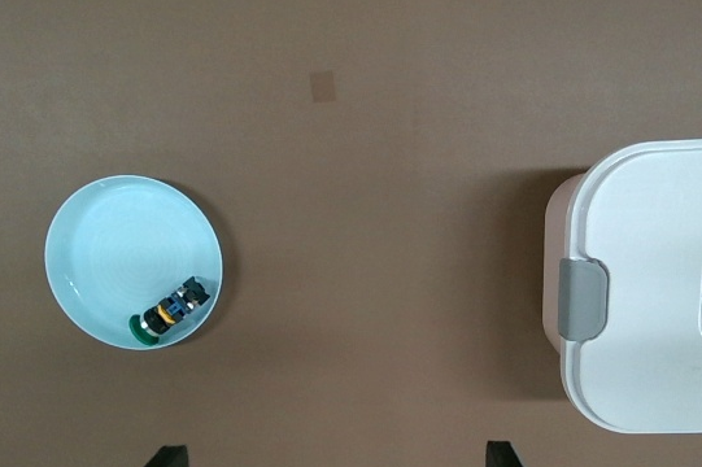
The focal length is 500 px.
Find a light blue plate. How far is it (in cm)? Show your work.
Position in the image: (127, 238)
Endpoints: (69, 198), (198, 327)
Apparent size = sqrt((198 - 69)^2 + (327 - 198)^2) = 182 px
Real size ≈ 18.4 cm
Distance from the camera = focal length * real size / apparent size = 500 * 18.4 / 182 = 50.5 cm
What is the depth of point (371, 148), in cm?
52.0
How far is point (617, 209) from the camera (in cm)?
37.7
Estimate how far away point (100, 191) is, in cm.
51.4
